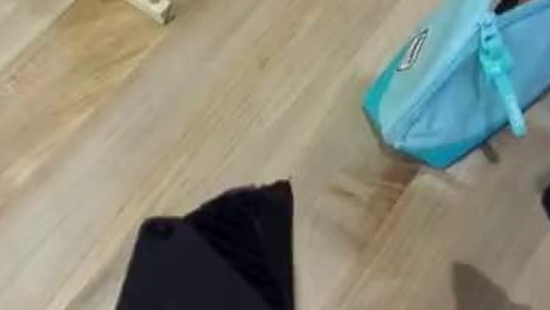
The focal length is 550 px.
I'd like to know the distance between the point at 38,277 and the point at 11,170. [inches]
It's about 3.4 inches.
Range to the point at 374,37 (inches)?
17.0 inches, roughly.
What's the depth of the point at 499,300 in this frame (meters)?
About 0.345 meters from the camera.
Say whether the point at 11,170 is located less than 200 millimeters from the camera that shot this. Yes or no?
no
